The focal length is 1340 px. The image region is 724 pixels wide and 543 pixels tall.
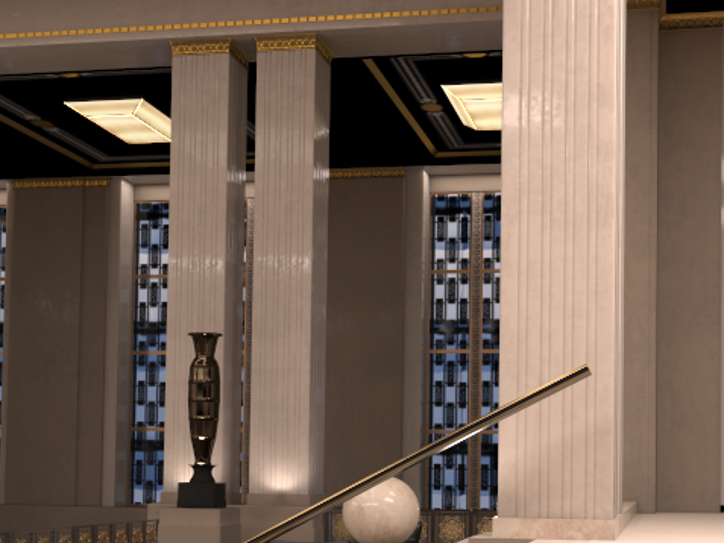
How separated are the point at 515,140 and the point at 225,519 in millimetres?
6667

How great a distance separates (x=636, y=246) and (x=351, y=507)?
20.8 ft

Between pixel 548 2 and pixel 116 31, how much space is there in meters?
8.69

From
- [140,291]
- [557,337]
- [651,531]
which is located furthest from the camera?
[140,291]

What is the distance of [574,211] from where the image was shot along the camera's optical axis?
824 centimetres

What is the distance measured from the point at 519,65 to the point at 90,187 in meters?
16.1

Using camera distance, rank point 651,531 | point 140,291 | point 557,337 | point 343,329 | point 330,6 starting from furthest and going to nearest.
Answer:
point 140,291, point 343,329, point 330,6, point 651,531, point 557,337

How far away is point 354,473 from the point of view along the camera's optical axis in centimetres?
2165

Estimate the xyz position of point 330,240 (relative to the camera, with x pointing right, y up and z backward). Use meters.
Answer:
(-0.52, 0.50, -22.33)

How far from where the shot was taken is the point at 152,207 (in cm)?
2385

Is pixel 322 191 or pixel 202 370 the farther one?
pixel 322 191

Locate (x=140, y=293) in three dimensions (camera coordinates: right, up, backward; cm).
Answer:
(-389, -40, -2366)

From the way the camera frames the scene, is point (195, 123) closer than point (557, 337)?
No

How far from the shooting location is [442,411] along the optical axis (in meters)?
22.1

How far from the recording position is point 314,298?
1544cm

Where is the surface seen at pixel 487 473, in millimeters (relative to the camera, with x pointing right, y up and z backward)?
(2079, -3338, -21820)

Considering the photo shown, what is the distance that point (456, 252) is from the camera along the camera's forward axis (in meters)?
22.5

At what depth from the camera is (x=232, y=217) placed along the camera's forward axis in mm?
15893

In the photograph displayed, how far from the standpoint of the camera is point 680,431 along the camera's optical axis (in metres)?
14.1

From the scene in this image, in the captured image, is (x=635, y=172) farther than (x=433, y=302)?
No

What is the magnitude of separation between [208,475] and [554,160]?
6.82 meters

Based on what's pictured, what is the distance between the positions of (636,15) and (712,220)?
2292mm

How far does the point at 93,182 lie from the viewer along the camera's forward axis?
23.5 m
